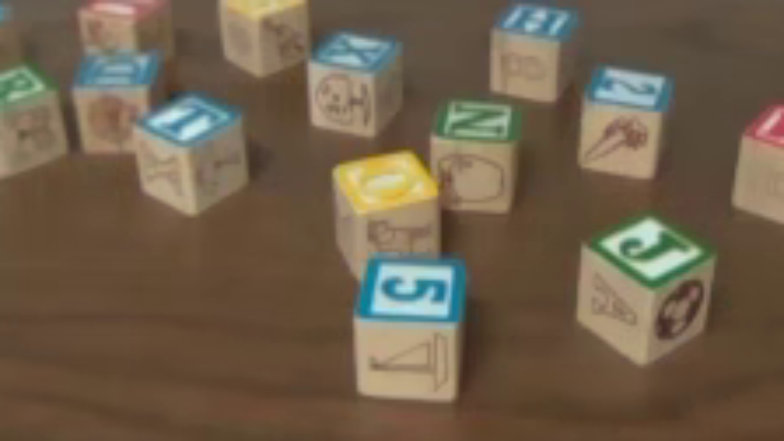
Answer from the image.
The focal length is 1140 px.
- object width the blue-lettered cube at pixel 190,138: 0.04 metres
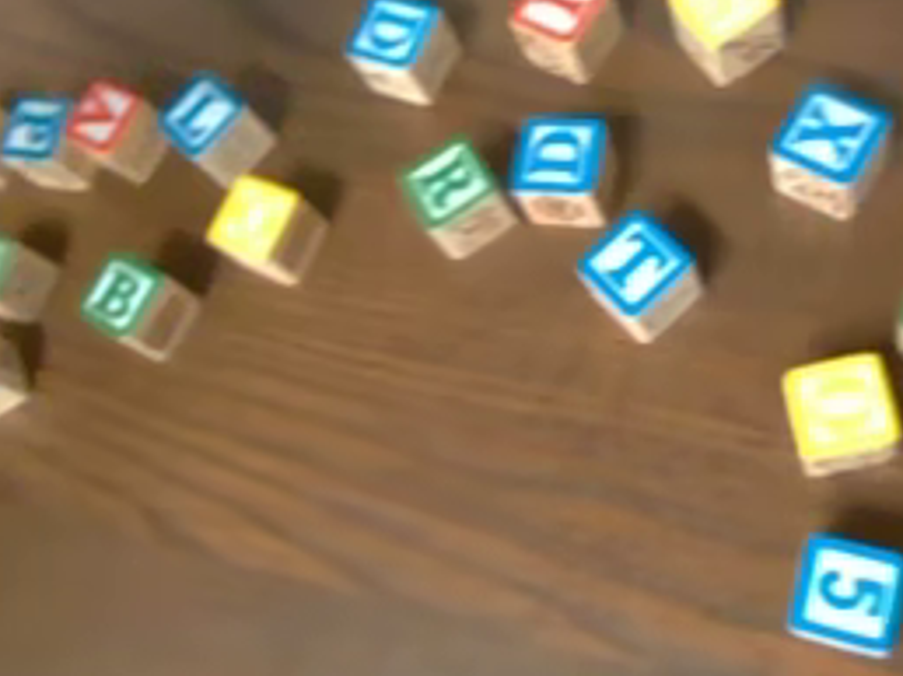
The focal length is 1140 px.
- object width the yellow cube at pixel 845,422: 0.03 metres
